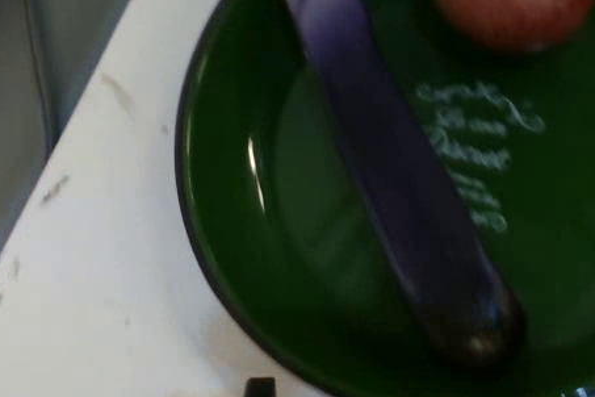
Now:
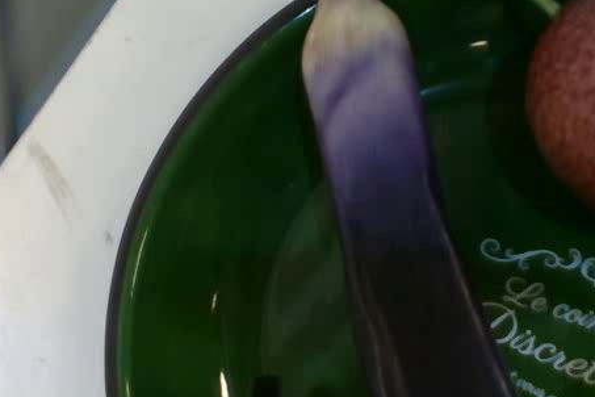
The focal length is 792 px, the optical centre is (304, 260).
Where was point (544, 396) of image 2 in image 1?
[471, 181]
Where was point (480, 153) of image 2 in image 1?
[409, 28]
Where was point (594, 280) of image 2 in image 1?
[494, 100]
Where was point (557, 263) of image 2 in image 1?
[468, 92]
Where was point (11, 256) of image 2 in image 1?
[99, 153]
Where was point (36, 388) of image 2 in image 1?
[130, 235]
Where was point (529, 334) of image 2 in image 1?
[456, 143]
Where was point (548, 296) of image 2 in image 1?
[465, 116]
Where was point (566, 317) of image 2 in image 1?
[479, 128]
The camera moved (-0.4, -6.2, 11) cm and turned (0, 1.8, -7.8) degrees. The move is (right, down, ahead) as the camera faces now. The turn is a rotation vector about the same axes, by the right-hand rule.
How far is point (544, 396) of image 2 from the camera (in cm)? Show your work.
In image 1: (471, 181)
Lens distortion: small
Corrected for the turn = (471, 181) rotated by (0, -1.8, 7.8) degrees = (454, 203)
Shift in y = 203 − 396 = -193 px
Pixels from centre = 203 − 260 = -57 px
Depth = (focal length × move down − pixels from centre × move ahead) / shift = (792 × (-6.2) − (-57) × 11) / (-193) = (-4910.4 − (-627)) / (-193) = -4283.4 / (-193) = 22.2 cm
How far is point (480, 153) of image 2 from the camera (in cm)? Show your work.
In image 1: (409, 28)
Lens distortion: small
Corrected for the turn = (409, 28) rotated by (0, -1.8, 7.8) degrees = (414, 44)
Shift in y = 44 − 153 = -109 px
Pixels from centre = 44 − 260 = -216 px
Depth = (focal length × move down − pixels from centre × move ahead) / shift = (792 × (-6.2) − (-216) × 11) / (-109) = (-4910.4 − (-2376)) / (-109) = -2534.4 / (-109) = 23.3 cm
